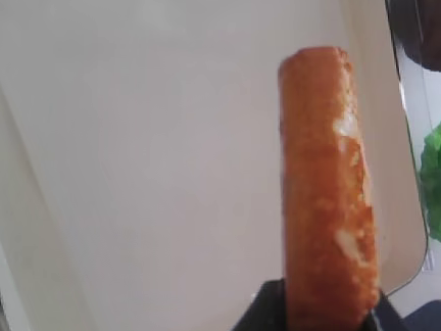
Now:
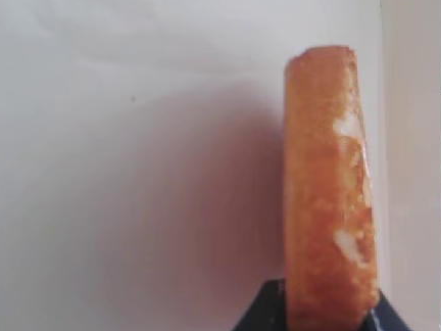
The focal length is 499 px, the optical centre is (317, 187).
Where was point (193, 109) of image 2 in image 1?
[220, 75]
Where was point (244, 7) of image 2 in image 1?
[247, 25]
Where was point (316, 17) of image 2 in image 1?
[296, 30]
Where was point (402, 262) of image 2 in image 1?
[390, 196]
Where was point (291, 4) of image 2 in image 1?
[277, 23]
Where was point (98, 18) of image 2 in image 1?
[172, 31]
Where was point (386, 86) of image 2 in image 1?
[359, 73]
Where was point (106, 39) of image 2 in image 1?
[176, 40]
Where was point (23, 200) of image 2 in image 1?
[141, 106]
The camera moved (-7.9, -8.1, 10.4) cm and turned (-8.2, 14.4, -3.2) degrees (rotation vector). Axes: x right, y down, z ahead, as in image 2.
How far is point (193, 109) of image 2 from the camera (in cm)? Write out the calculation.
Match in image 1: (220, 75)
Lens distortion: small
With the camera's turn undone = (220, 75) rotated by (8.2, -14.4, 3.2) degrees = (81, -27)
Disparity in y = -27 - 109 = -136 px
Pixels from centre = -27 - 187 = -214 px
Depth = (focal length * move down - pixels from centre * move ahead) / disparity = (499 * (-8.1) - (-214) * 10.4) / (-136) = (-4041.9 - (-2225.6)) / (-136) = -1816.3 / (-136) = 13.4 cm
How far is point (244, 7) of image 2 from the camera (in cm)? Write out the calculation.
Match in image 1: (247, 25)
Lens distortion: small
With the camera's turn undone = (247, 25) rotated by (8.2, -14.4, 3.2) degrees = (115, -82)
Disparity in x = 115 - 244 = -129 px
Pixels from centre = 115 - 317 = -202 px
Depth = (focal length * move right - pixels from centre * move ahead) / disparity = (499 * (-7.9) - (-202) * 10.4) / (-129) = (-3942.1 - (-2100.8)) / (-129) = -1841.3 / (-129) = 14.3 cm
